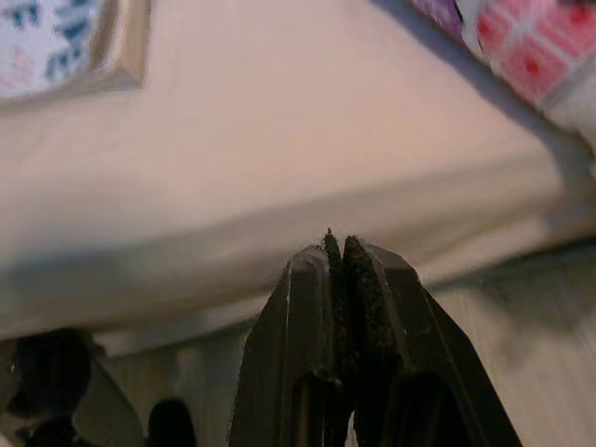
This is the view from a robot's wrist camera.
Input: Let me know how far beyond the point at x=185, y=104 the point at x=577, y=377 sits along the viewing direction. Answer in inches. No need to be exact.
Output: Around 12 inches deeper.
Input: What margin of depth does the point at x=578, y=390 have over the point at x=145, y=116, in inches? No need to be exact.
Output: About 11 inches.
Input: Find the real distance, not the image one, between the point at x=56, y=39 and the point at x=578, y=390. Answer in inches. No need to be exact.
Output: Approximately 32 inches.
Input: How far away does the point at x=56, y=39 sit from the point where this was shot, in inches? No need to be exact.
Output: Approximately 13 inches.
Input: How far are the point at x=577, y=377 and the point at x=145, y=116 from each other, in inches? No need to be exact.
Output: About 28 inches, straight-line.
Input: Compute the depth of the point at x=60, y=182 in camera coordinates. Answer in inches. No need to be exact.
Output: Roughly 11 inches.
